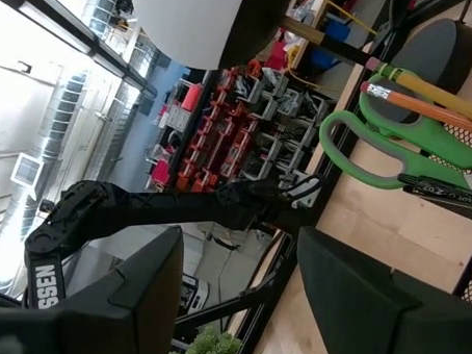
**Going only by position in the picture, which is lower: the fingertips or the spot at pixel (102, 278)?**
the spot at pixel (102, 278)

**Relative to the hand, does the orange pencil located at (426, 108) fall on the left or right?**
right

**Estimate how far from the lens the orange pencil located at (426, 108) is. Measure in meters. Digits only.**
0.199

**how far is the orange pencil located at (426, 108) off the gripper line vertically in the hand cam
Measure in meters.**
up by 0.027

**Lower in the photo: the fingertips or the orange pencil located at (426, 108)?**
the fingertips

